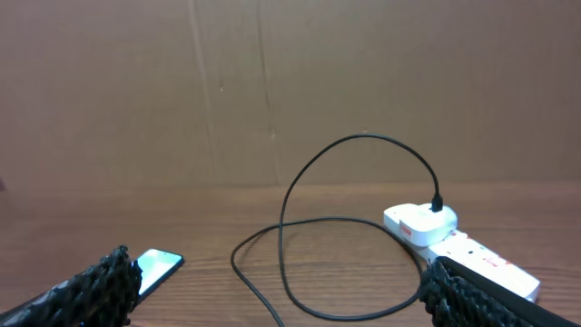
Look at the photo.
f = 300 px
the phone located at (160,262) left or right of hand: left
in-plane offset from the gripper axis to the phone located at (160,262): 19.1 cm left and 24.5 cm down
